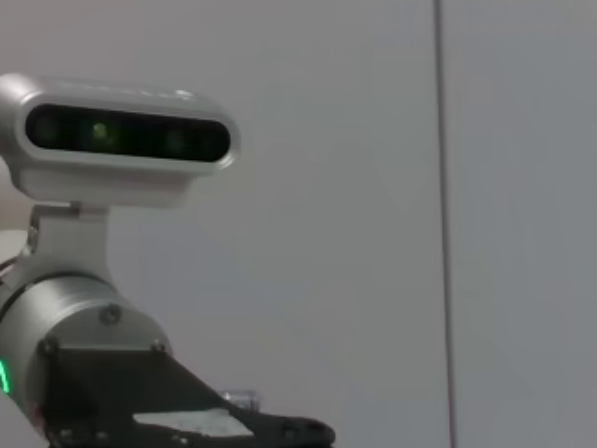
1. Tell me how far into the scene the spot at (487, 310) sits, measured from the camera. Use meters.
Close to 0.892 meters.
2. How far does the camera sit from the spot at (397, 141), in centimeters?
About 85.8 centimeters from the camera.
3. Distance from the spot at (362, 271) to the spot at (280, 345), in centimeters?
About 8.5 centimeters apart.
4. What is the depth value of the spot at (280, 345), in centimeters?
I'd estimate 85.2 centimeters.
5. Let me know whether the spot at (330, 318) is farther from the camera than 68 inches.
Nope.
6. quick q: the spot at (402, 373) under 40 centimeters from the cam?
Nope.
